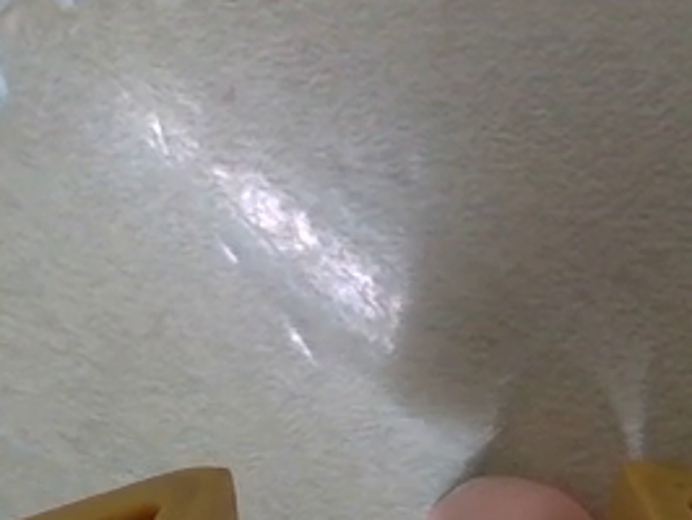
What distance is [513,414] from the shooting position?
104 mm

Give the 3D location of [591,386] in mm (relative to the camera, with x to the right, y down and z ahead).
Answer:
(24, 12, 99)

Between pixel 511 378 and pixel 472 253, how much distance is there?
0.01 meters

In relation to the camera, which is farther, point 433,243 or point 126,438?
point 126,438

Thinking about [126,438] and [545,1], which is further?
[126,438]

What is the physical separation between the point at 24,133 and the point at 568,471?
7.3 centimetres

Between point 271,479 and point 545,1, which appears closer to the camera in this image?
point 545,1

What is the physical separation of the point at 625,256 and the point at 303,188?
0.111ft

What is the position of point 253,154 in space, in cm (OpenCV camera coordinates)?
(-1.0, -1.1, 10.9)

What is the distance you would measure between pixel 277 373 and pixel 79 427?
0.107ft

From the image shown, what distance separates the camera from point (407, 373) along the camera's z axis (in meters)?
0.11

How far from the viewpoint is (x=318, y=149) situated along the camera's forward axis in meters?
0.10

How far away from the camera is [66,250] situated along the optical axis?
0.13 metres

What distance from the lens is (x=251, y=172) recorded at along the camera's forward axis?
110 millimetres

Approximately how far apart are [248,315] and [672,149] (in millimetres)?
51

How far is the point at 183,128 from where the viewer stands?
0.366ft

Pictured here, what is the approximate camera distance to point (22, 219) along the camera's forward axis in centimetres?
12.7

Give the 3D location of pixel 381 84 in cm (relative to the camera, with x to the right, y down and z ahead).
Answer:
(0.3, -1.7, 9.9)

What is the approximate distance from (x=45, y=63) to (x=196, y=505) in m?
0.06

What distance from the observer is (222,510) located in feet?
0.30

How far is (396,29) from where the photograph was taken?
9.6 cm
